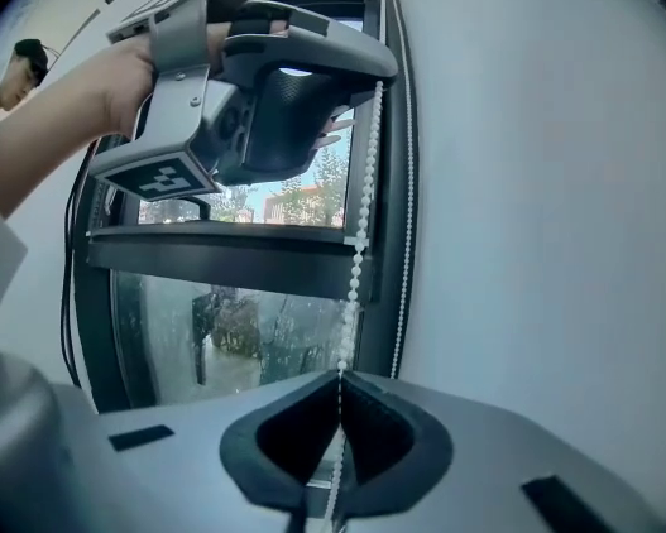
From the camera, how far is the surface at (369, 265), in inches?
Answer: about 10.0 in
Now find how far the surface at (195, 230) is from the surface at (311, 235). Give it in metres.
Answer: about 0.188 m
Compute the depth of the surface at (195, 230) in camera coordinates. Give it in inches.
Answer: about 10.4 in
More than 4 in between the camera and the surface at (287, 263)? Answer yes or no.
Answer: yes
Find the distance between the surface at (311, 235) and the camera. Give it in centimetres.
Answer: about 24.5 cm
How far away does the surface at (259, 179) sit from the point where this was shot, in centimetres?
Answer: about 12.3 cm
